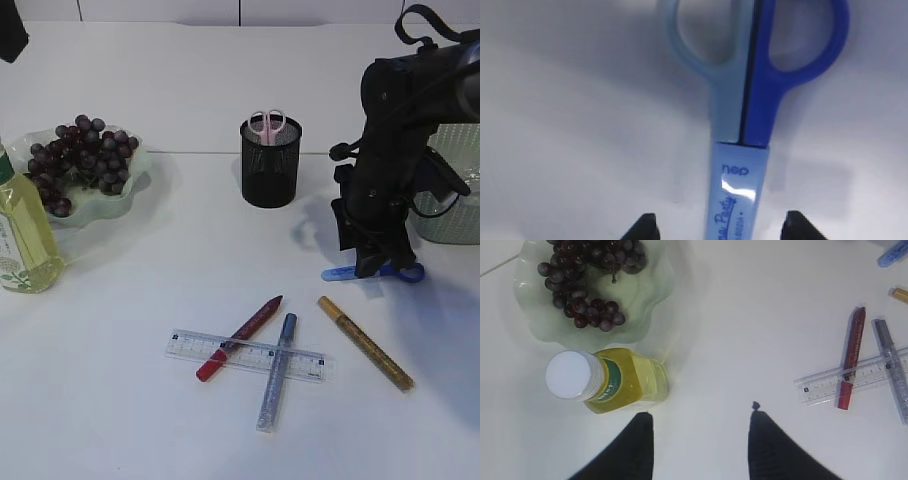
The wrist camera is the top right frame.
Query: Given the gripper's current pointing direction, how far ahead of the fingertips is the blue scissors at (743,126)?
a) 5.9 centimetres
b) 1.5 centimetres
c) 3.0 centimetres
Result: b
